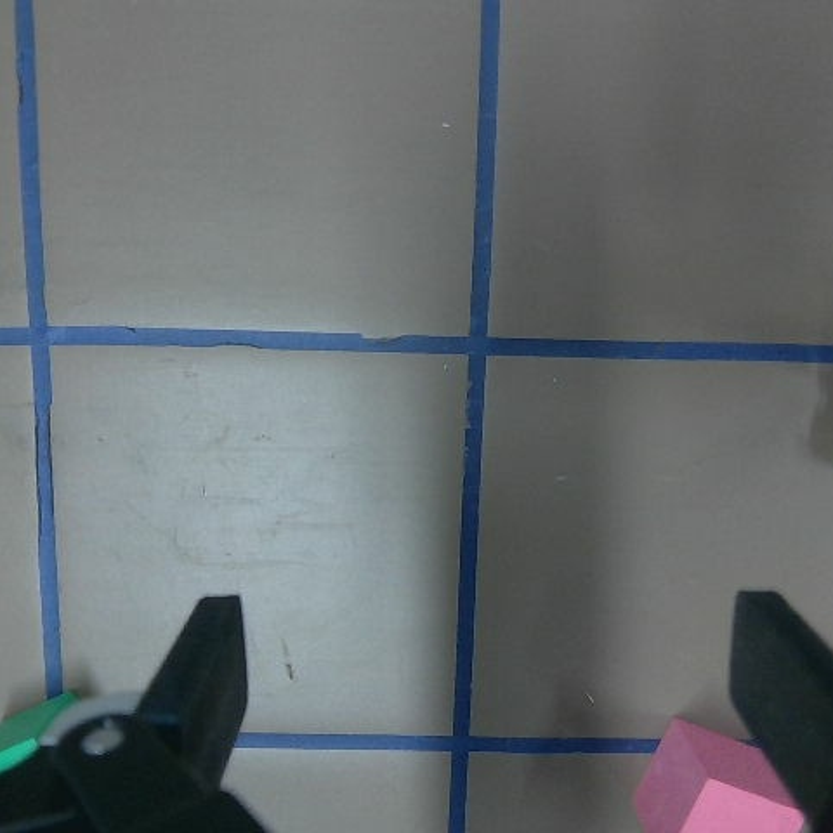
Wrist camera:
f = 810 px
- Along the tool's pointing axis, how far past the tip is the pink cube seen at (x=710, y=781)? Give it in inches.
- 9.2 in.
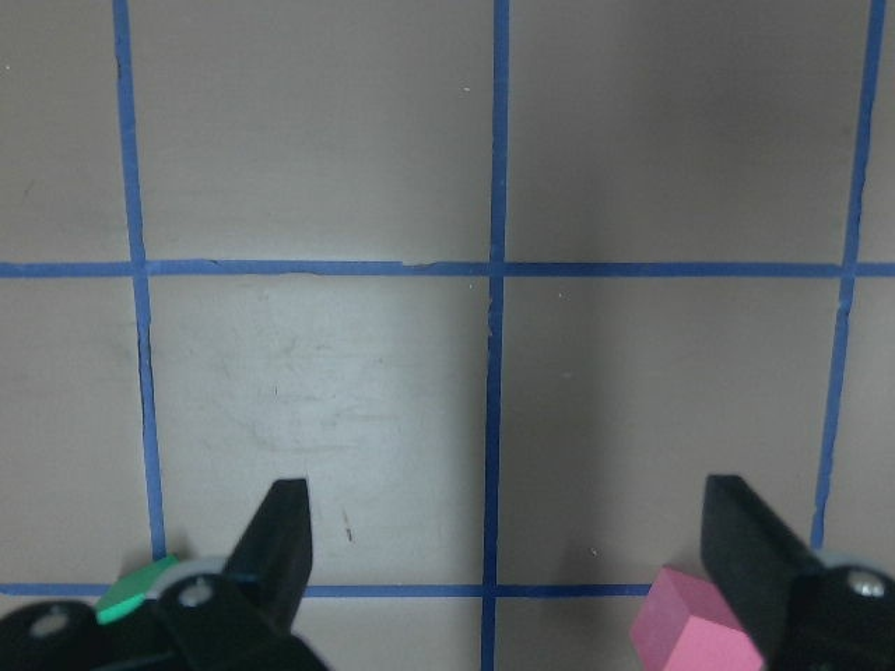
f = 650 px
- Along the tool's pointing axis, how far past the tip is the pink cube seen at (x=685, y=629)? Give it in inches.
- 9.1 in.
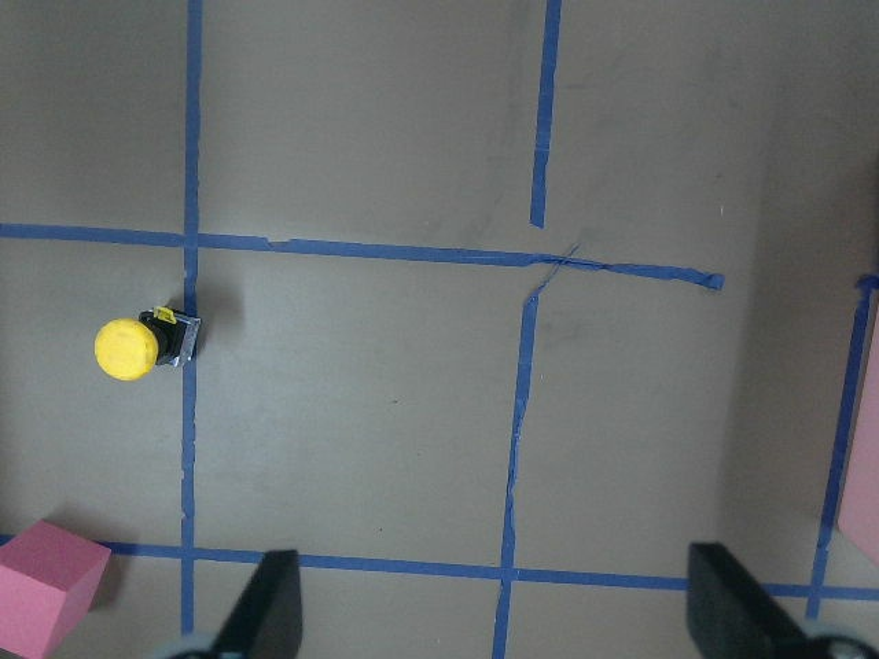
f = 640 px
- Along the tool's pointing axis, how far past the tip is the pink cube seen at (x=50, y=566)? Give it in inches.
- 10.5 in.
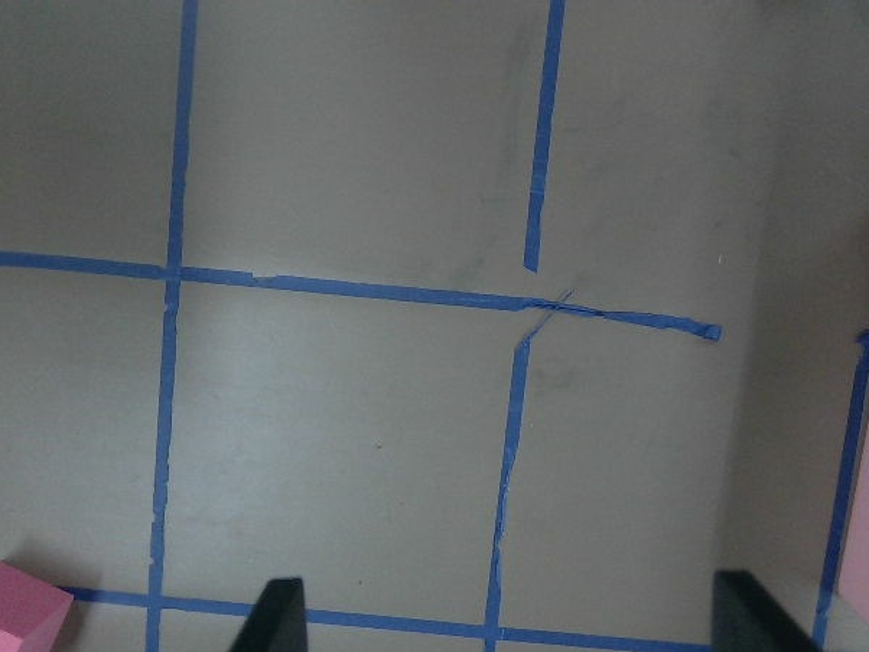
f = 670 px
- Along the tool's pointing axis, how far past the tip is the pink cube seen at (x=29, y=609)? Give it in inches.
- 10.7 in.
